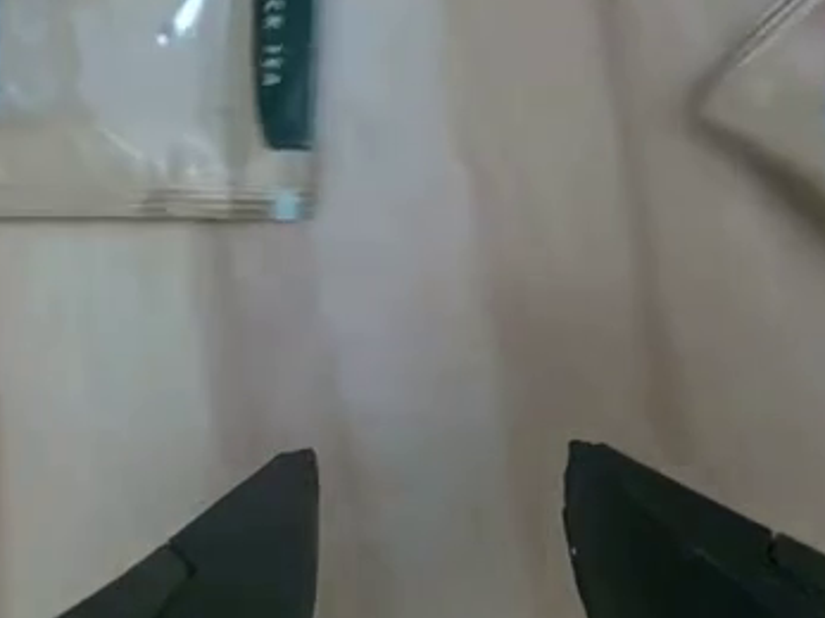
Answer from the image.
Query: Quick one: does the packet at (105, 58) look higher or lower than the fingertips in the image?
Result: Higher.
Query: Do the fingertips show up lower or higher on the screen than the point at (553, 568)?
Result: Higher.
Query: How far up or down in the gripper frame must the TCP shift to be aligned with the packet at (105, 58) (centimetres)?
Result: Up 5.4 centimeters.
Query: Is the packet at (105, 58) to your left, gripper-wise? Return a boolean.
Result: True
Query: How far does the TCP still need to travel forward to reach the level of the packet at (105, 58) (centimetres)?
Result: About 4.1 centimeters.
